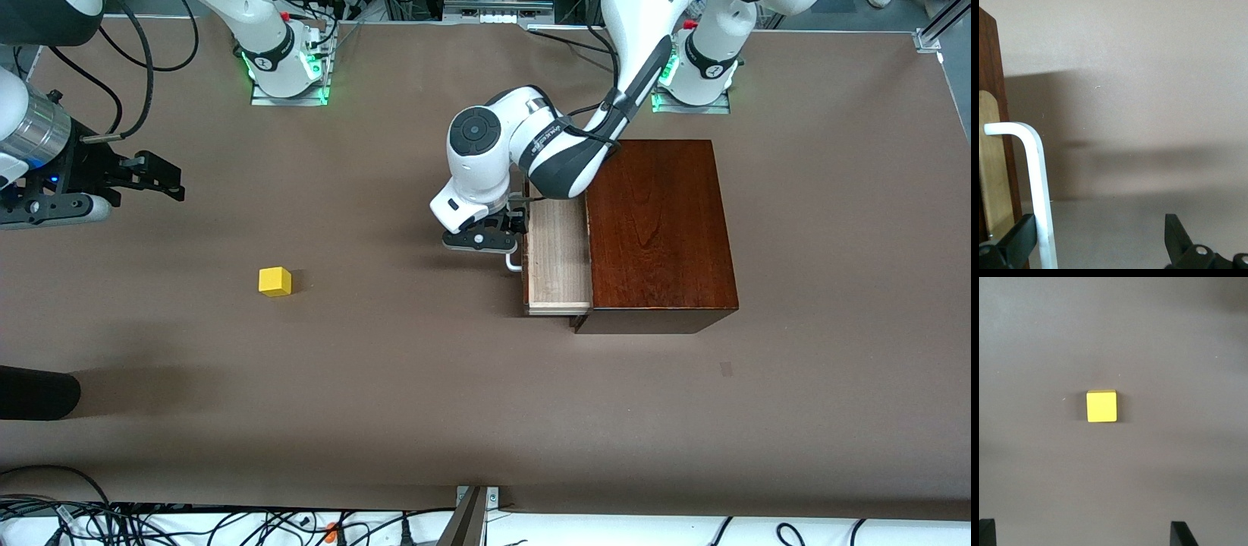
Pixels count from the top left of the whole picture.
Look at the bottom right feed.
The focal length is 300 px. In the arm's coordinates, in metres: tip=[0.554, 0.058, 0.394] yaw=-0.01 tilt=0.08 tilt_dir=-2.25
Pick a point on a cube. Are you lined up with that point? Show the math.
Cube: at (1102, 406)
Where the gripper would land: (1107, 418)
Offset right in the picture ~ -0.009 m
Offset up in the picture ~ 0.020 m
Picture right, in the arm's axes = (cos(yaw), sin(yaw)) = (cos(-0.01), sin(-0.01)) = (1.000, -0.010)
Picture up, in the arm's axes = (-sin(yaw), cos(yaw)) = (0.010, 1.000)
Move = offset right * picture right + offset up * picture up = -0.009 * (1.000, -0.010) + 0.020 * (0.010, 1.000) = (-0.009, 0.020) m
New position = tip + move = (0.554, 0.058) + (-0.009, 0.020) = (0.545, 0.078) m
Distance to move = sqrt((-0.009)**2 + 0.020**2) = 0.022 m
Lined up (within 0.02 m)? 0.022 >= 0.02, so no
